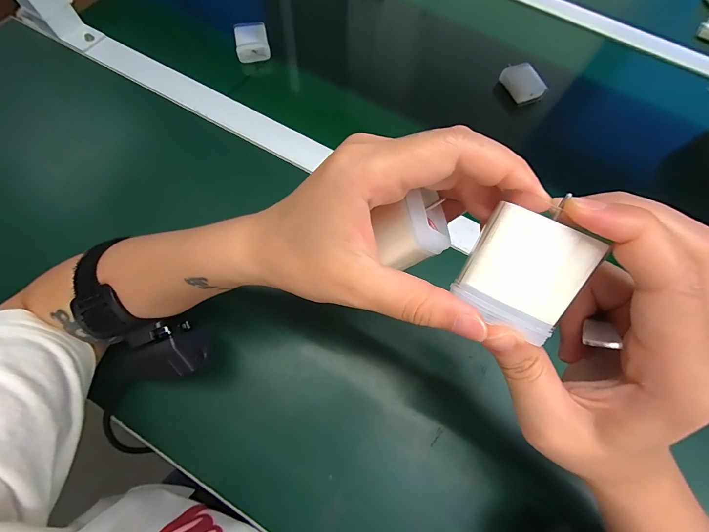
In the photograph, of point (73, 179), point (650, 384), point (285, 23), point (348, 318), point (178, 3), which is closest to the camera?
point (650, 384)

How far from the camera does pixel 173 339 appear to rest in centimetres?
23.0

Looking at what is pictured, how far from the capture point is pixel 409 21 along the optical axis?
1.616m

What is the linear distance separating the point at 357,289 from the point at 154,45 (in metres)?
0.729

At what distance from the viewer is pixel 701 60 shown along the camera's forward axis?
475 mm

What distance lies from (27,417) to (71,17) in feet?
1.716

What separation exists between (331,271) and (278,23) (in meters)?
0.874

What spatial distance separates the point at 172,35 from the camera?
24.81 inches

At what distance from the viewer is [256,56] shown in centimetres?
43.3

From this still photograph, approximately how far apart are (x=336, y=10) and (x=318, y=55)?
213 mm

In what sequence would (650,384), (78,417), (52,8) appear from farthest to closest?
(52,8), (78,417), (650,384)

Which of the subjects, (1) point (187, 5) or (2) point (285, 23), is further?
(2) point (285, 23)

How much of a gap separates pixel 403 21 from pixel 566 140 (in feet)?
3.352

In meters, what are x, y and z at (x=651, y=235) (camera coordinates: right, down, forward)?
(0.095, -0.010, 0.102)

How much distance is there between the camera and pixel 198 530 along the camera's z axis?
21.5 cm

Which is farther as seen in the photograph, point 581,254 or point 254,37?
point 254,37

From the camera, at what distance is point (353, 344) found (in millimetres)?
307

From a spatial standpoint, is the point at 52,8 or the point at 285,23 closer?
the point at 52,8

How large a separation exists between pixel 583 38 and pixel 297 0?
5.133 ft

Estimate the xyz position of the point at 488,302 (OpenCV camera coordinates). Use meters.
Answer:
(0.053, 0.015, 0.127)

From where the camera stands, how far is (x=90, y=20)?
466 mm

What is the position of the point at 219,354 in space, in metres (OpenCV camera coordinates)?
(-0.126, 0.083, 0.300)

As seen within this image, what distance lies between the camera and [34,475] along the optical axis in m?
0.173
